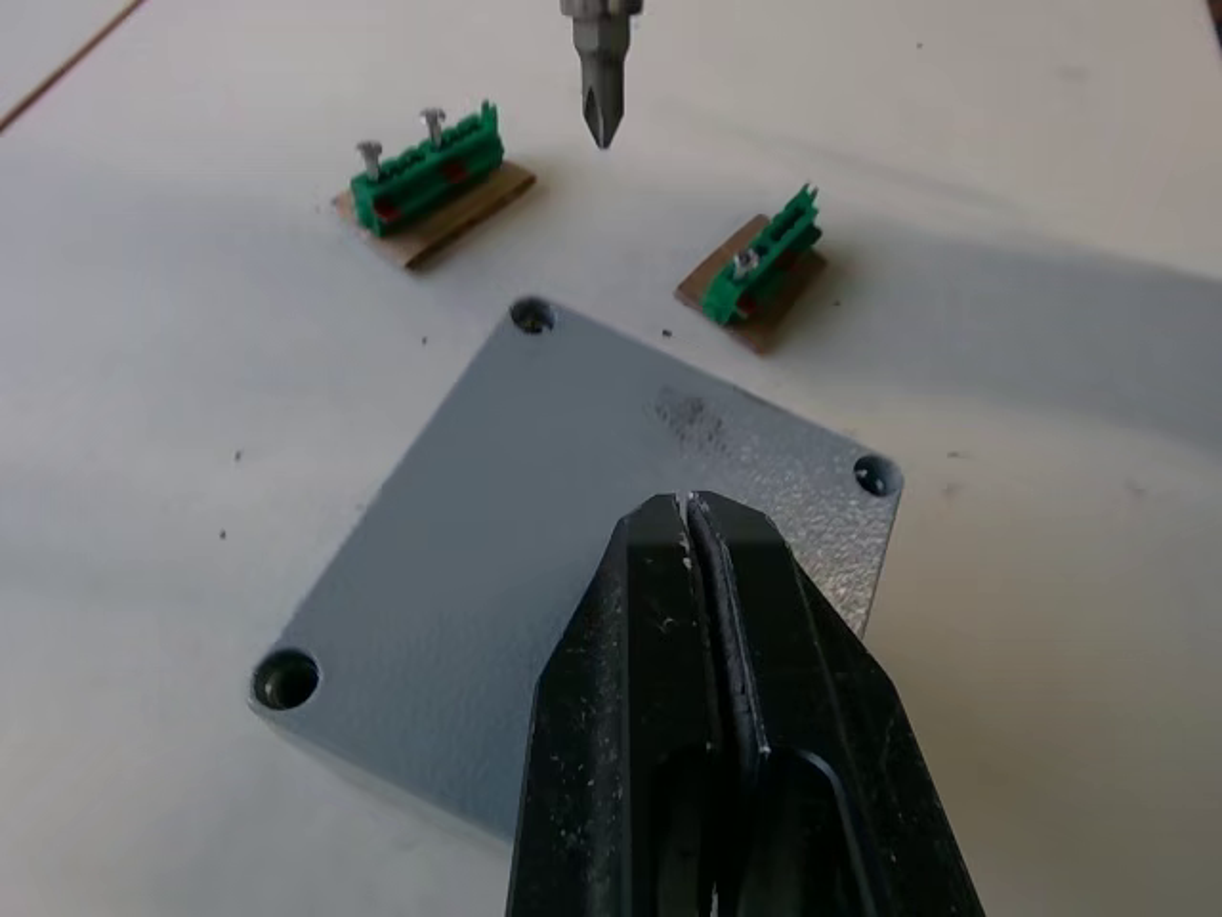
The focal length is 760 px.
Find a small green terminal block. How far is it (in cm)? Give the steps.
Pixel: (749, 281)
Edges: (750, 243), (784, 276)
Apparent size = √((784 - 750)² + (276 - 243)²) = 47 px
True size ≈ 1.3 cm
Depth = focal length × true size / apparent size = 760 × 1.3 / 47 = 21.0 cm
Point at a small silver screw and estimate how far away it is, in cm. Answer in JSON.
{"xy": [367, 148], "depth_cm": 18.2}
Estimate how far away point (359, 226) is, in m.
0.20
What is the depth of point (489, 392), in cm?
11.9
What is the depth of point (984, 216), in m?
0.24
